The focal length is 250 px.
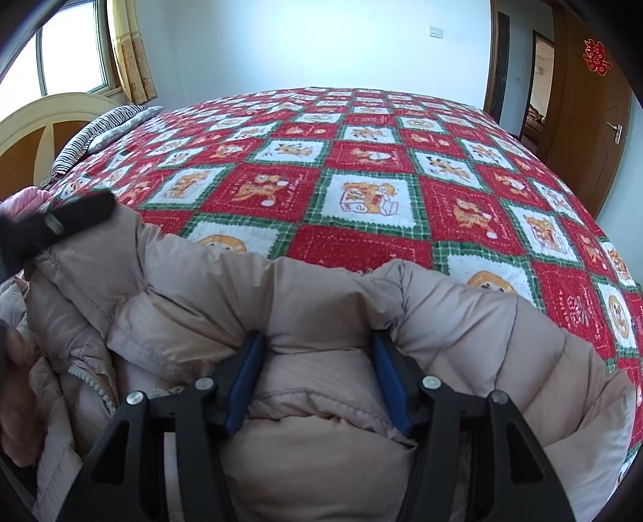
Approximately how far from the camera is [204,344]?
0.323 feet

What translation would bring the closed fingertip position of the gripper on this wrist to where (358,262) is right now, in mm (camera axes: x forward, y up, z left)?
(23, 43, -26)

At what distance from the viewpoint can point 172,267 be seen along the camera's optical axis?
10.9 centimetres

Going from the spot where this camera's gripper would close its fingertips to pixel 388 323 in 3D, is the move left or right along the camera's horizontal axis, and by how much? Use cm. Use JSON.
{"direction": "right", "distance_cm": 3.2}

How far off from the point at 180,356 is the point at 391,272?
107 mm

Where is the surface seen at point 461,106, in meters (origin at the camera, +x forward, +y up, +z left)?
(0.576, 0.565, -0.494)

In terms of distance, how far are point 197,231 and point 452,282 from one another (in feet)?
0.59

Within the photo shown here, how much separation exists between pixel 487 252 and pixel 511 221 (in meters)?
0.07

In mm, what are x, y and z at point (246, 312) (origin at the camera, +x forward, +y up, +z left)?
(105, -17, 30)

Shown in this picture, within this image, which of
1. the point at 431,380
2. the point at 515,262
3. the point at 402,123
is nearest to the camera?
the point at 431,380

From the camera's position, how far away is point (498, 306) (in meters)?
0.09

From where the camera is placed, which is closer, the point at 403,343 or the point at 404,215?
the point at 403,343

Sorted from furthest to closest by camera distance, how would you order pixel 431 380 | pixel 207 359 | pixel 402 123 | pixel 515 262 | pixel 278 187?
1. pixel 402 123
2. pixel 278 187
3. pixel 515 262
4. pixel 207 359
5. pixel 431 380

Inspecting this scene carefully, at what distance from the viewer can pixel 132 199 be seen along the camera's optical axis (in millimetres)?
236

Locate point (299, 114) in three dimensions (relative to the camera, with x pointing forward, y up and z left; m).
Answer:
(0.421, 0.321, 0.030)

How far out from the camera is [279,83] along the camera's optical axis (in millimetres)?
1387

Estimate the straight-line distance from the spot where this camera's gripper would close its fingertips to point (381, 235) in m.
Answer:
0.09

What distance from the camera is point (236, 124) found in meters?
0.41

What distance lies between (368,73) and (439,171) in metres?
1.64

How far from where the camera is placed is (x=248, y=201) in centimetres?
20.2

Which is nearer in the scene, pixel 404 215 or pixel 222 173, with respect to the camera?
pixel 404 215

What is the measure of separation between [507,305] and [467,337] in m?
0.03

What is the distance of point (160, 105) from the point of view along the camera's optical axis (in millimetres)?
1228

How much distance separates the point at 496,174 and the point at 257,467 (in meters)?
0.37

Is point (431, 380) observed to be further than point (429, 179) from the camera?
No

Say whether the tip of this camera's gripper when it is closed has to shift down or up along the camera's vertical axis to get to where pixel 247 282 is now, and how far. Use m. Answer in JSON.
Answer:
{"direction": "up", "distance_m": 0.033}

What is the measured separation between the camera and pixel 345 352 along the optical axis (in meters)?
0.10
